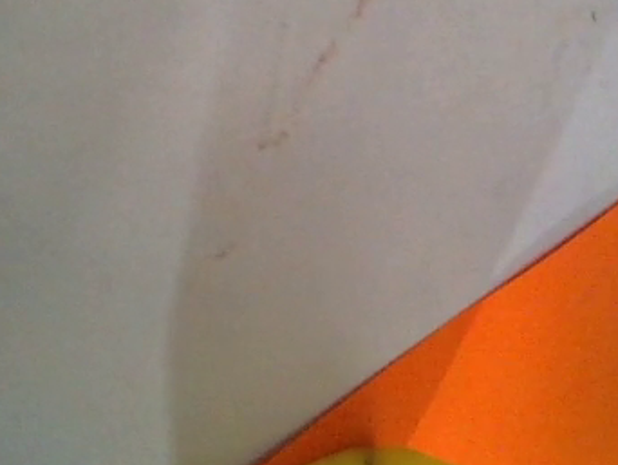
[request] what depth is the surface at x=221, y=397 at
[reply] 77 millimeters
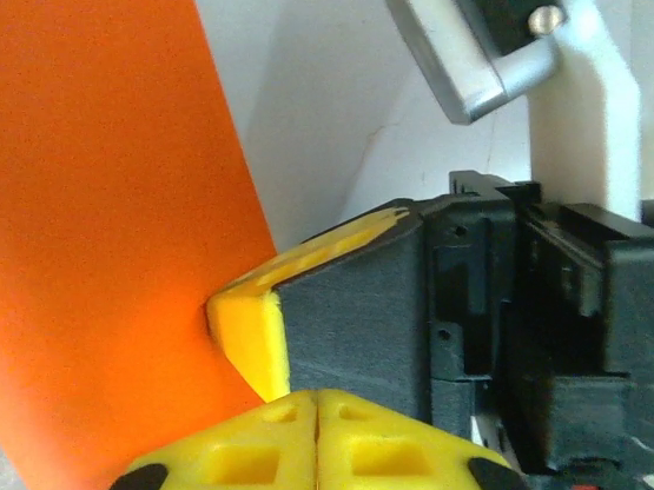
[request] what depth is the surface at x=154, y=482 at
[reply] 59 millimeters
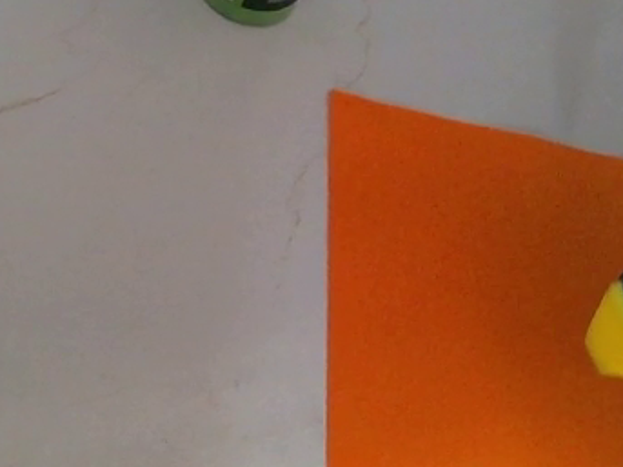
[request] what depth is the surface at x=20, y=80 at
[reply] 273 millimeters
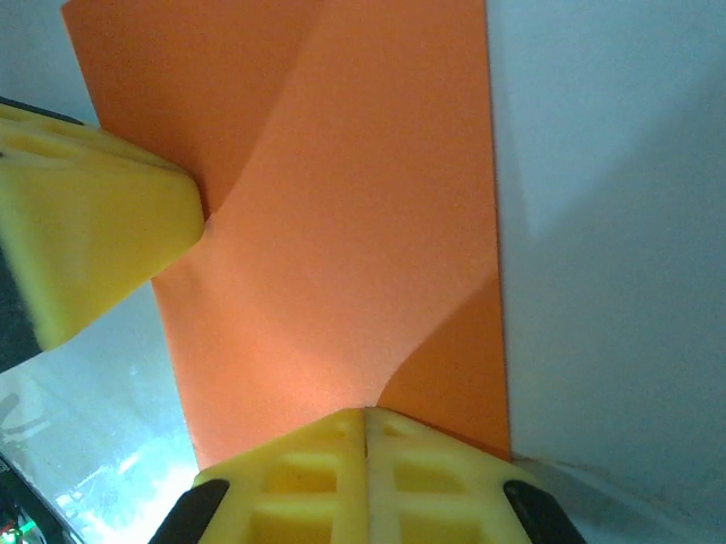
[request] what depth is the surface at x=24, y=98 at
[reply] 137 millimeters
